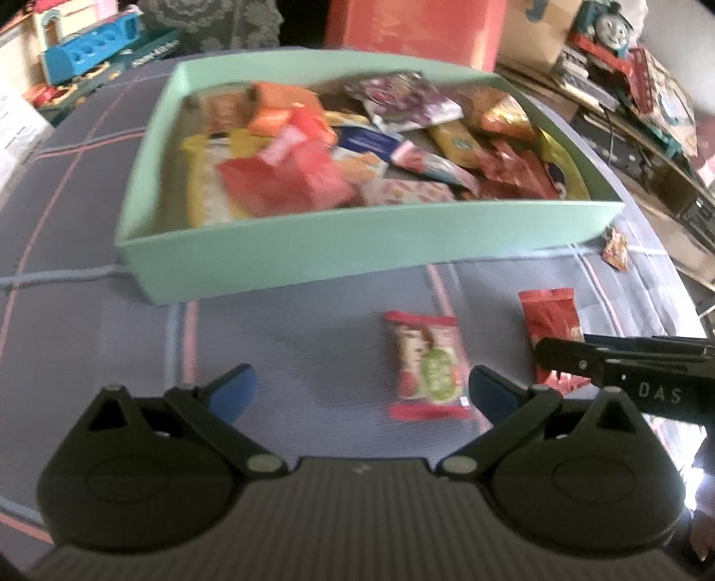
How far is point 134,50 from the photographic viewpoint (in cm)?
51.9

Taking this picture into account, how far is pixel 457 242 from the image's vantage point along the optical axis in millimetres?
203

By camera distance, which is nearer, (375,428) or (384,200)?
(375,428)

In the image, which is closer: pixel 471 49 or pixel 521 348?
pixel 521 348

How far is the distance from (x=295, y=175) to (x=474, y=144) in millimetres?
201

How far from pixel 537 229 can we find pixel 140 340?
0.275m

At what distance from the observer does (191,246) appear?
0.140m

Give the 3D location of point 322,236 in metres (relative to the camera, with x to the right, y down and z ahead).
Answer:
(-0.019, -0.025, 0.163)

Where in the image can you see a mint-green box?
[357, 241]

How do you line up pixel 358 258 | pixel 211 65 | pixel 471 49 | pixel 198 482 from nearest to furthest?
pixel 198 482
pixel 358 258
pixel 211 65
pixel 471 49

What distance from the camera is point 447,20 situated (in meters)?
0.473

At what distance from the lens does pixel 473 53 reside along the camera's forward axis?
516 mm

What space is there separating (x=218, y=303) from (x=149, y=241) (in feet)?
0.197

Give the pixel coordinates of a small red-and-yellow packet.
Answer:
(616, 248)

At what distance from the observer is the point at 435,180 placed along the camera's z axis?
0.842ft

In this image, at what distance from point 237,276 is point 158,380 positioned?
0.238 ft

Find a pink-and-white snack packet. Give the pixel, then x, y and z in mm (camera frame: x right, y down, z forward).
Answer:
(426, 368), at (34, 42, 165)

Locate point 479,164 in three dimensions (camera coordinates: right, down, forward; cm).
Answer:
(10.5, -10.7, 26.6)

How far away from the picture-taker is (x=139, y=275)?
14.3cm

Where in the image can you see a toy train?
(612,27)

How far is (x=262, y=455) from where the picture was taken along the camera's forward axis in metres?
0.063
